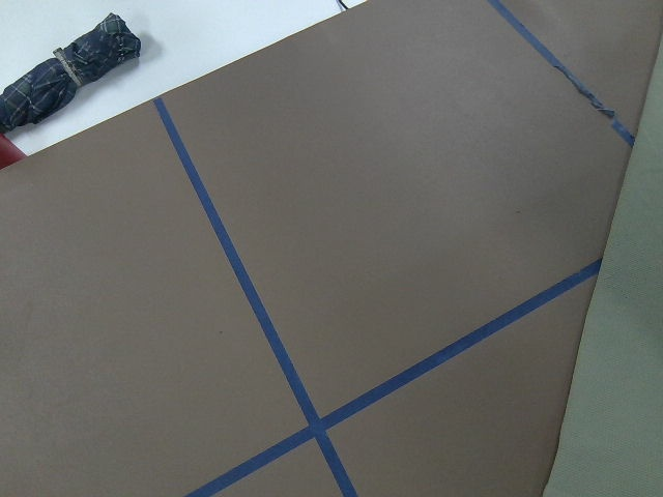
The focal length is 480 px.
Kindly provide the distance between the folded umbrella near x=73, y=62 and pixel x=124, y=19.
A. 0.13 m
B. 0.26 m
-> A.
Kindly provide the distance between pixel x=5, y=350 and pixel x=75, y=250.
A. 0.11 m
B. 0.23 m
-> A.
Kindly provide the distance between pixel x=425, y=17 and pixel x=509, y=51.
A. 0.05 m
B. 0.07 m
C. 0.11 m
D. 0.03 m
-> C.
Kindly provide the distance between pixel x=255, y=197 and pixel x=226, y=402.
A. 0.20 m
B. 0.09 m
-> A.
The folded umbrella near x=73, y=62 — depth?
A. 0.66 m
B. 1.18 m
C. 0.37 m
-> A.
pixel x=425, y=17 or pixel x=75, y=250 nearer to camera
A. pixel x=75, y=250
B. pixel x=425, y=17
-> A.
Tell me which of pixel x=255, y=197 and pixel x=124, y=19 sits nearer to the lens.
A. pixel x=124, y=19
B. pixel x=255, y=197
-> B.
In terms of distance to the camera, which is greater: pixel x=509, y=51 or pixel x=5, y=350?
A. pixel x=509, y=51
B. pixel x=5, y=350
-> A.
